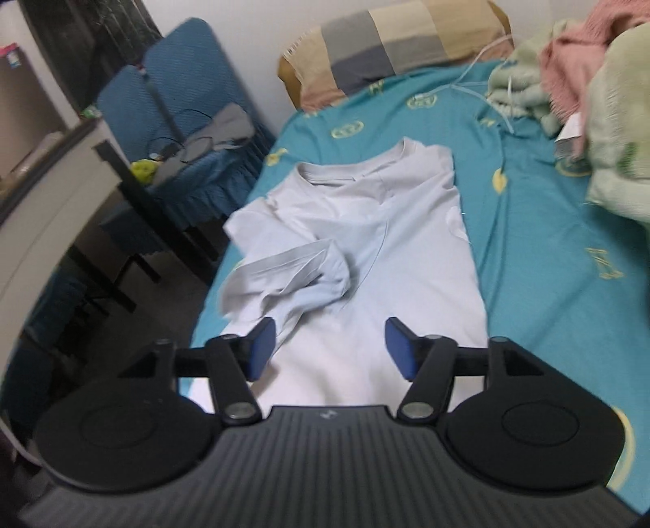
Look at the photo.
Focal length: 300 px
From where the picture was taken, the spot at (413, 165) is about 394 mm away.
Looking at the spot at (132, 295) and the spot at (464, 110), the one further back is the spot at (132, 295).
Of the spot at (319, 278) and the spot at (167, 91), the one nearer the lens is the spot at (319, 278).
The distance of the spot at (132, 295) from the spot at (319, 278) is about 1508 mm.
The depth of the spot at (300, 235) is 379 mm.
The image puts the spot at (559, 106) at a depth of 322 mm.
